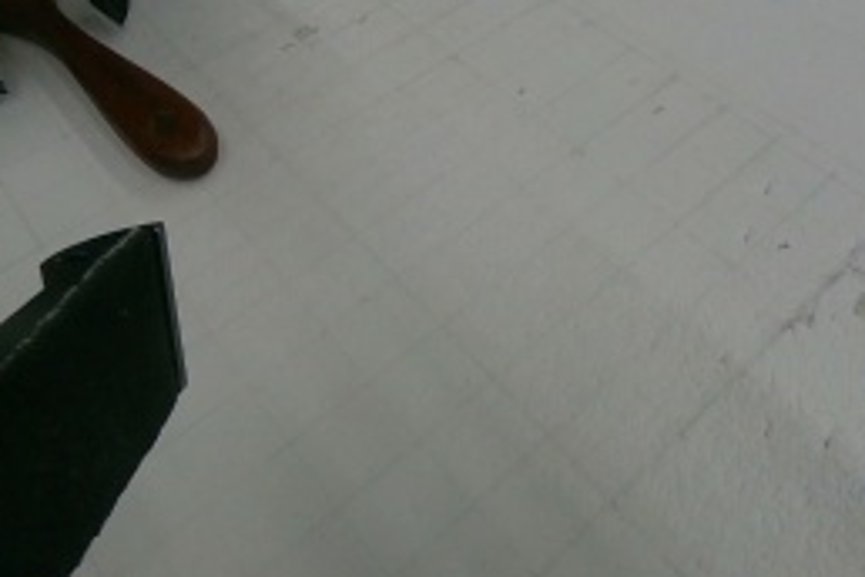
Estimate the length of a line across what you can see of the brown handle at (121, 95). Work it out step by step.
Physical size ~ 1.8 cm
Edges: (105, 112), (145, 72)
Apparent size = sqrt((145 - 105)**2 + (112 - 72)**2) = 57 px
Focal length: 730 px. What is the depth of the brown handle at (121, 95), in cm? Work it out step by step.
Distance from the camera = focal length * physical size / apparent size = 730 * 1.8 / 57 = 23.1 cm
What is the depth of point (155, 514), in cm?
16.3
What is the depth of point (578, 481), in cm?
16.4
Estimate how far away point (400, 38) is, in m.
0.26
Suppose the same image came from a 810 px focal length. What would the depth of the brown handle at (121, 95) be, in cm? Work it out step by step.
Distance from the camera = focal length * physical size / apparent size = 810 * 1.8 / 57 = 25.6 cm
